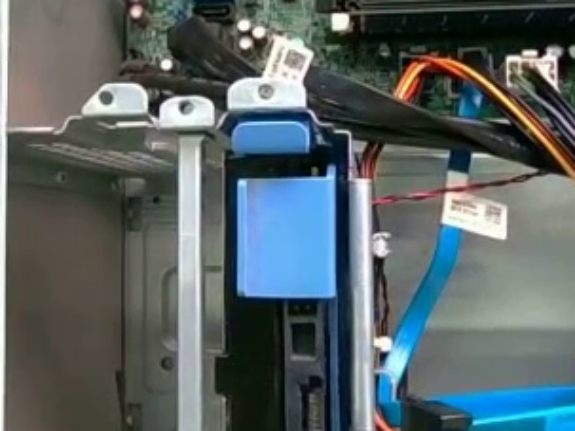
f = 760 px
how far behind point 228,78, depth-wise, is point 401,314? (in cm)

roughly 6.7 cm

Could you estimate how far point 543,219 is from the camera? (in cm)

roughly 31.3 cm

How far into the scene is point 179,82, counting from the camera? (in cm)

roughly 25.6 cm

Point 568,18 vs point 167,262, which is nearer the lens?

point 568,18

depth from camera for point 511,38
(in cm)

roughly 29.6 cm

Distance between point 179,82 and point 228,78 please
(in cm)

roughly 1.8 cm

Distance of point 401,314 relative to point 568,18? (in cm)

roughly 13.3 cm

